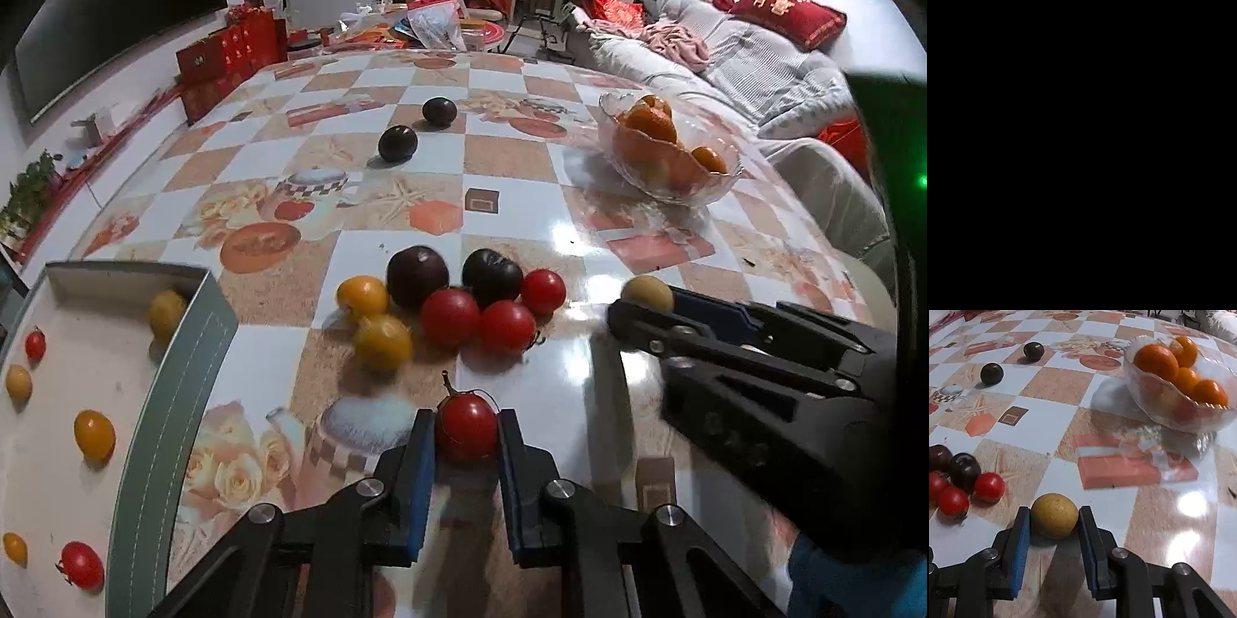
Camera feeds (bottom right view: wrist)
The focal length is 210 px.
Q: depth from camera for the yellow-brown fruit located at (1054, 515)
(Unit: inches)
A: 4.3 inches
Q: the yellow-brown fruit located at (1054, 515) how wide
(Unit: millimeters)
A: 26 millimeters
